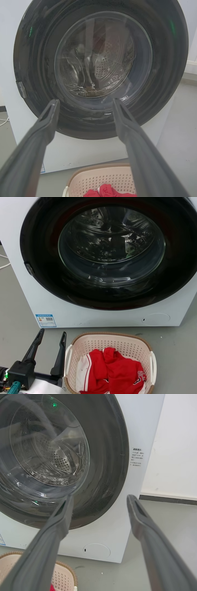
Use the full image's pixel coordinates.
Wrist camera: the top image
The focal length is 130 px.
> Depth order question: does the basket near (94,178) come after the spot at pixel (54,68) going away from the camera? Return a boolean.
True
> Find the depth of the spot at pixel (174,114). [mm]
Roughly 1083 mm
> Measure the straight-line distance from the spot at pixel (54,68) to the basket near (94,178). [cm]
Roughly 42.4 cm
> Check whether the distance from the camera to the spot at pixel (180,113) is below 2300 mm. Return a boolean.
True
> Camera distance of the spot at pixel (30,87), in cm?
Roughly 35.4 cm
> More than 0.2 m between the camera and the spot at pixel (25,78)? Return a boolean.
True
